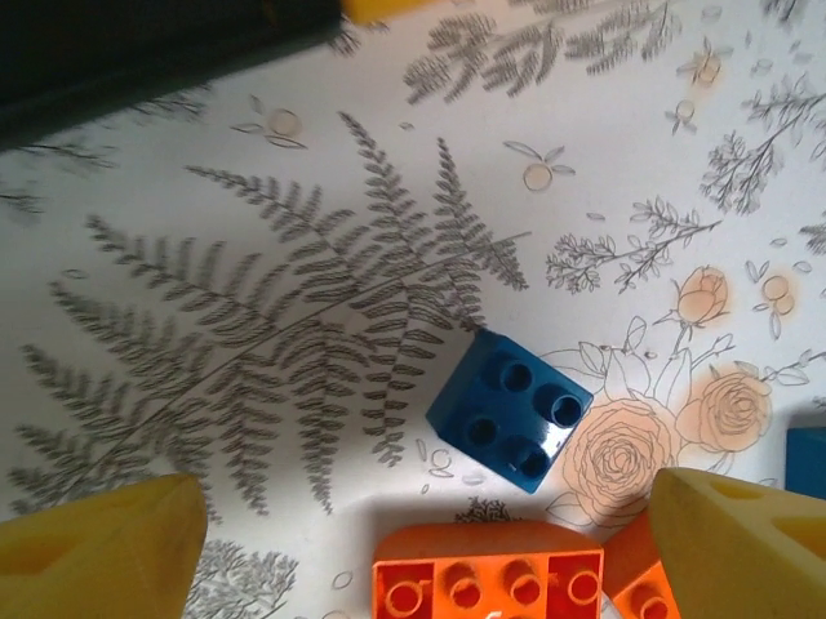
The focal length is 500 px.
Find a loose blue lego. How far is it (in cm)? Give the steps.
Position in the image: (510, 408)
Edges: (452, 374), (562, 444)
Size in the image = sqrt((562 - 452)^2 + (444 - 374)^2) = 130 px
True size ≈ 3.4 cm
Distance from the camera = focal length * true size / size in the image = 500 * 3.4 / 130 = 13.1 cm
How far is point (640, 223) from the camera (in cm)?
15.3
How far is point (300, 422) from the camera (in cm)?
14.2
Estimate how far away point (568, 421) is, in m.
0.130
